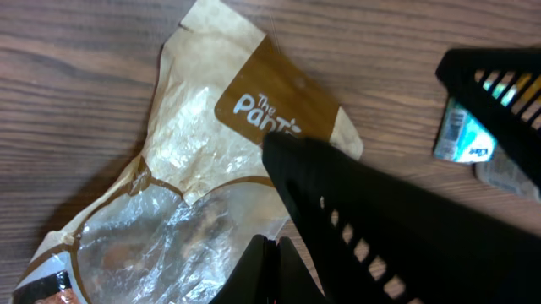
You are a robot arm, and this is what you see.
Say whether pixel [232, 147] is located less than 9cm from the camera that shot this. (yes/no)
No.
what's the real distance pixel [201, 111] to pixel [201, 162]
2.8cm.
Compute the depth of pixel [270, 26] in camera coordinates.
18.0cm.
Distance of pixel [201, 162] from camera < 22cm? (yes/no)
Yes.
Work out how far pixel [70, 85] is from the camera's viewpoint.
14.8cm.
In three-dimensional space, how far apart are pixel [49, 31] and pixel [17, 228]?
11.2cm.
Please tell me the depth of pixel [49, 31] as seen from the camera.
13.8cm.
